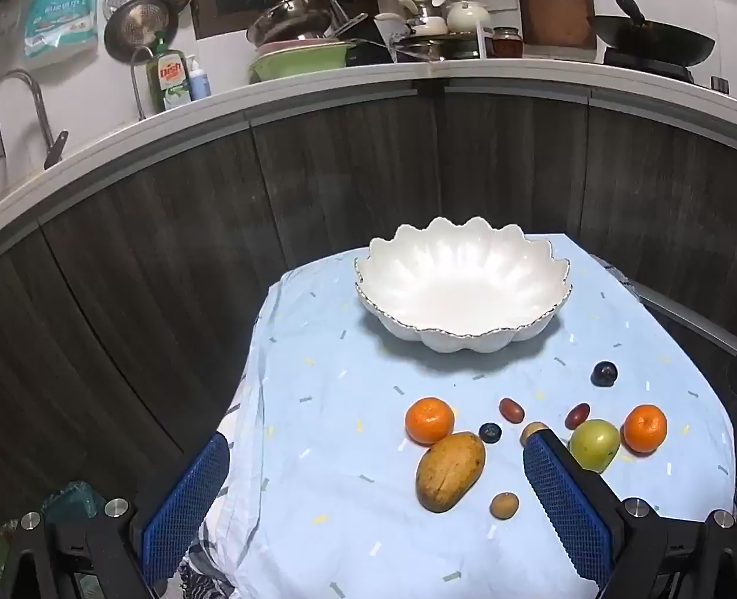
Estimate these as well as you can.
Is the white scalloped bowl at pixel column 463, row 282 out past 20 cm from the camera?
[A] Yes
[B] No
A
How much extra distance from the camera does the surface at column 119, row 165 have compared with the cloth-covered worktop at pixel column 357, row 576?
[A] 21.6 cm
[B] 10.3 cm
[C] 2.4 cm
[D] 4.9 cm
A
Does the mango at pixel column 449, row 471 sit beyond the 60 cm mark from the camera?
[A] Yes
[B] No
B
is the camera less than 40 cm away from the surface at column 316, row 520
[A] No
[B] Yes
B
Is the surface at column 562, row 165 more distant from the camera than 30 cm?
[A] Yes
[B] No
A
